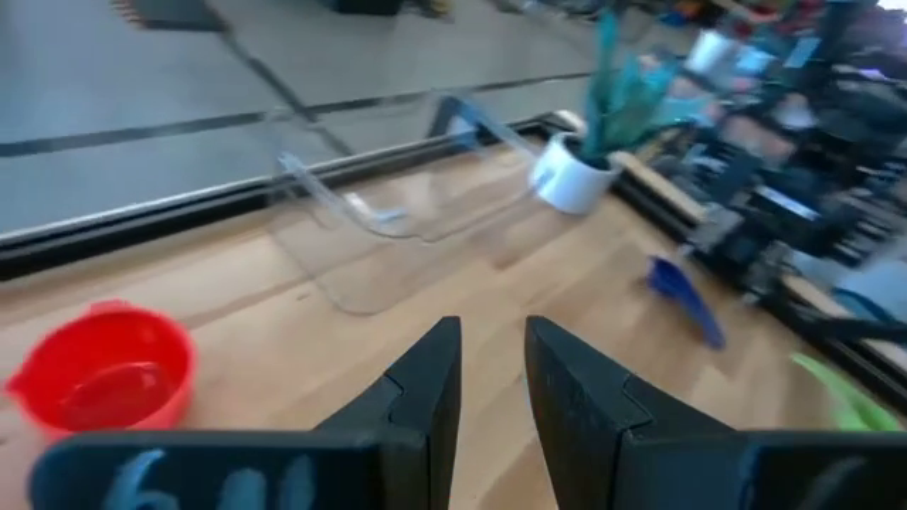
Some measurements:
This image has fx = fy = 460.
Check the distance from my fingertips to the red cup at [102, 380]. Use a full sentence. Right now, the red cup at [102, 380] is 11.5 inches from the gripper tips.
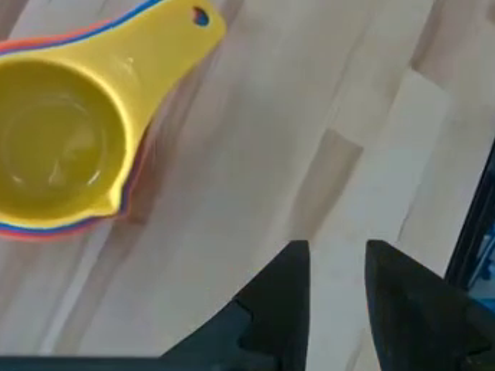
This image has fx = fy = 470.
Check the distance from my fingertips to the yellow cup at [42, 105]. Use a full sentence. Right now, the yellow cup at [42, 105] is 6.8 inches from the gripper tips.
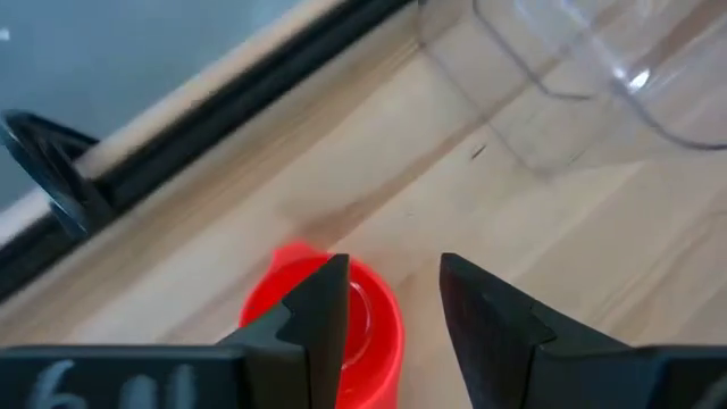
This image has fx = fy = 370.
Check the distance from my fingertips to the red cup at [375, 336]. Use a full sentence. Right now, the red cup at [375, 336] is 3.2 inches from the gripper tips.
